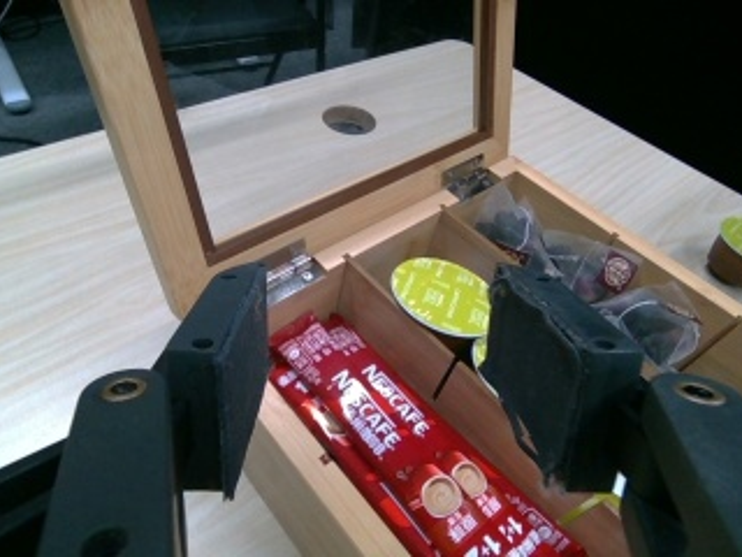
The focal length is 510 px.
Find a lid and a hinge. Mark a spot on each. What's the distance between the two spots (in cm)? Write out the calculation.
Lid: at (265, 168), depth ≈ 21.9 cm
Hinge: at (295, 270), depth ≈ 23.0 cm
Difference in the image plane ≈ 4.6 cm
Depth difference = 23.0 - 21.9 = 1.1 cm
Total distance = sqrt(difference in the image plane^2 + depth difference^2) = sqrt(4.6^2 + 1.1^2) = 4.7 cm
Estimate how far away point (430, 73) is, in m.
0.267
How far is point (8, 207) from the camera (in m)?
0.335
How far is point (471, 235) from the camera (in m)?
0.263
